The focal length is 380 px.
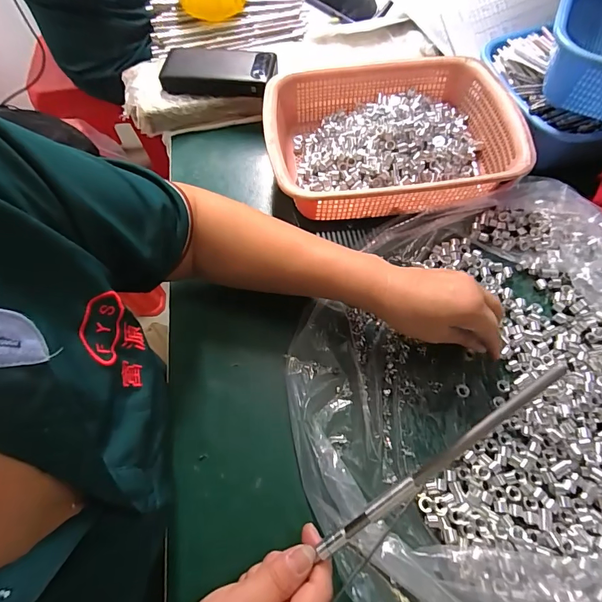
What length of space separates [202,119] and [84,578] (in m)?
0.53

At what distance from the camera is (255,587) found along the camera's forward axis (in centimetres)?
26.0

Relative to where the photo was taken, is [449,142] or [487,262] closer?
[487,262]

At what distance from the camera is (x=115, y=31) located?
2.844 feet

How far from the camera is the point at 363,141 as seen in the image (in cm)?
47.7

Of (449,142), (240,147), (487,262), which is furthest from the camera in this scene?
(240,147)

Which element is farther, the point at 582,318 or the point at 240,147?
the point at 240,147

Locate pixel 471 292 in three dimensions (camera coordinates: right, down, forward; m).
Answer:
(0.148, -0.007, 0.334)

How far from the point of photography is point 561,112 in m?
0.45

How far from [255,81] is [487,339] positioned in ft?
1.41

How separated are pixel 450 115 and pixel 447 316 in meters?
0.33

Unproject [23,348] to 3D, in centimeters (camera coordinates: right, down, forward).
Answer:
(-12.1, 2.1, 16.7)

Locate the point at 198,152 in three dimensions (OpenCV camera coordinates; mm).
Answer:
(-145, -209, 541)

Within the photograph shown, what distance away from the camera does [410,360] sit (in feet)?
1.30

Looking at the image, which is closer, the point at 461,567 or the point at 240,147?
the point at 461,567

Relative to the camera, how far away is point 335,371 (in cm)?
39.2

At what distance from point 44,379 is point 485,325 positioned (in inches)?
12.66

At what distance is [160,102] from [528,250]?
51.1 centimetres

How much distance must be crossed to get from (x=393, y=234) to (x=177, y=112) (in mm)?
343

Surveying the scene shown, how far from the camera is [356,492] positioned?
0.34m

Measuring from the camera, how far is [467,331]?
1.152ft

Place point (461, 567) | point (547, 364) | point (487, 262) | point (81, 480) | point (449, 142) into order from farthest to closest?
point (449, 142) > point (487, 262) > point (547, 364) > point (461, 567) > point (81, 480)

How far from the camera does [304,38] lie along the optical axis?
1.914 ft
